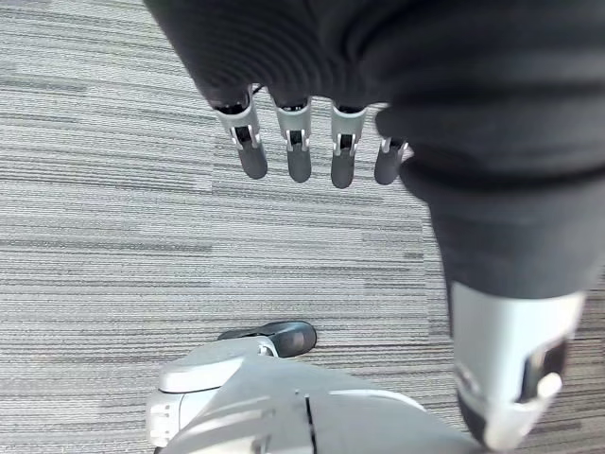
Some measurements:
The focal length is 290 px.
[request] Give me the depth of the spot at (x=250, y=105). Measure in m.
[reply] 0.116 meters or so.
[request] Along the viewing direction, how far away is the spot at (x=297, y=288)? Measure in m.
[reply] The camera is 0.632 meters from the spot at (x=297, y=288).
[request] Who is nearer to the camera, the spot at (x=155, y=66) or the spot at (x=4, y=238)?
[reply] Going with the spot at (x=4, y=238).
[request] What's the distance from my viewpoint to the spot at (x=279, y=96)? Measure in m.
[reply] Around 0.089 meters.
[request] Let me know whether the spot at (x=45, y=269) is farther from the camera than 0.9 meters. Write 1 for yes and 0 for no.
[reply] 0
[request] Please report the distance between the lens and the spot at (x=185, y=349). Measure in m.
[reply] Depth: 0.577 meters.
